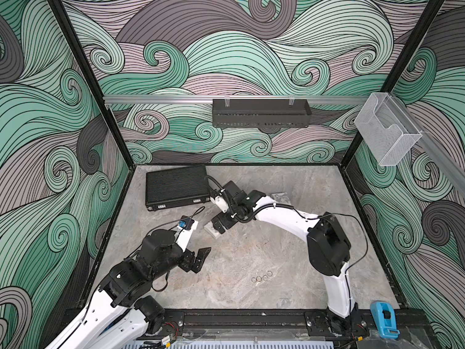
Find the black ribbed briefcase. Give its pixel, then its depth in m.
(165, 189), 1.050 m
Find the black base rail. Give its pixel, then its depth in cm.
(317, 320), 74.8 cm
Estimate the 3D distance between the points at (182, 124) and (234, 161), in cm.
35.3
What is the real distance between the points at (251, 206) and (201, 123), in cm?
60.7
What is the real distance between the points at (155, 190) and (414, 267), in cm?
108.0
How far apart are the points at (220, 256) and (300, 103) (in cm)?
72.7
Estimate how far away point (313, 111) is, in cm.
103.9
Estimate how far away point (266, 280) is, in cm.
84.5
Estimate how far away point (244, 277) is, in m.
0.853
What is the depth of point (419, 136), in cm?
74.9
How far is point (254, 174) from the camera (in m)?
1.200
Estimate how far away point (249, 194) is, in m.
0.687
